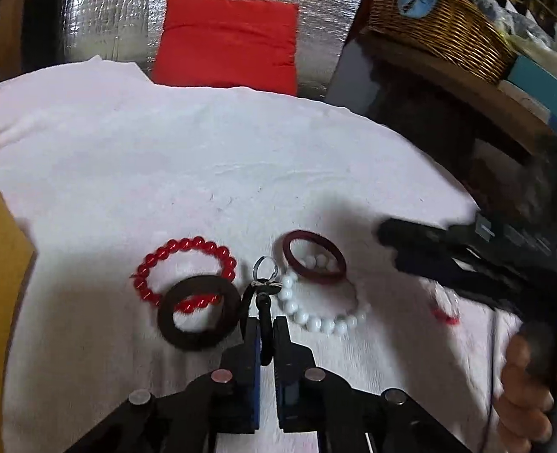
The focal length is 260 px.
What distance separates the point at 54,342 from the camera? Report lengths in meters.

about 0.130 m

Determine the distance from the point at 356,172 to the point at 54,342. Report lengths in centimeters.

about 46.1 cm

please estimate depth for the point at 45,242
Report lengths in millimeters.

about 187 mm

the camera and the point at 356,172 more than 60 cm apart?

no

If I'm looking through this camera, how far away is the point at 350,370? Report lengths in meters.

about 0.179 m

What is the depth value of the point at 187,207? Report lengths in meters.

about 0.264 m

